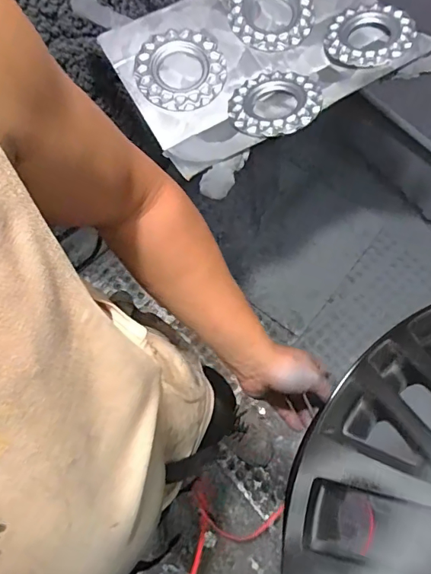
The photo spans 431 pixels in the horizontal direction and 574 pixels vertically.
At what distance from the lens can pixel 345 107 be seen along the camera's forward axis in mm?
1429

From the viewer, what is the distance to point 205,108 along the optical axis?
835 millimetres

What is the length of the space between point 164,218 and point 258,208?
1125mm

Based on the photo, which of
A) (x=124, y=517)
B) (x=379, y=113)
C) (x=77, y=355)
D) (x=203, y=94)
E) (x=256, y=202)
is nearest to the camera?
(x=77, y=355)

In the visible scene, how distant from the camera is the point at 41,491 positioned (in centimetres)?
26.3

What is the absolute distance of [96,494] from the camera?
0.304 m

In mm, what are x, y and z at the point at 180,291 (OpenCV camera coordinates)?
(-33, 4, 477)

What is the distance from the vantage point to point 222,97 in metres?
0.841

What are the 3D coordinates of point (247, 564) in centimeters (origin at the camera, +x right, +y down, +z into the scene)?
(9.3, 73.4, 121.7)

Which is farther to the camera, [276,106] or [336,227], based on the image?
[336,227]

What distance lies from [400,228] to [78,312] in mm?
1455

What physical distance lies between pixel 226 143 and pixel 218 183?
0.098 meters

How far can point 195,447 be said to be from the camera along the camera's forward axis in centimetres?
55.5

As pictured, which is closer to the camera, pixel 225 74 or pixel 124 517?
pixel 124 517

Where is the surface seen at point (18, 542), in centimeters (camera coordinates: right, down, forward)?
(-10.3, 13.7, 26.4)

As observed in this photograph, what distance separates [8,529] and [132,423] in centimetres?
9.3

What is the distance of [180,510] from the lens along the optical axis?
1.268 metres

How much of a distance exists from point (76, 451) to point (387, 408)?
255 millimetres

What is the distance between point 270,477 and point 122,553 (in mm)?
1012

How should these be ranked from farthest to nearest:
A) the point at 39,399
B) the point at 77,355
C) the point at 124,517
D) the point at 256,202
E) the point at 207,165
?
the point at 256,202
the point at 207,165
the point at 124,517
the point at 77,355
the point at 39,399

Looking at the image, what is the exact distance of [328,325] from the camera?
55.53 inches

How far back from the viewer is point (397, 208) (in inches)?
60.30
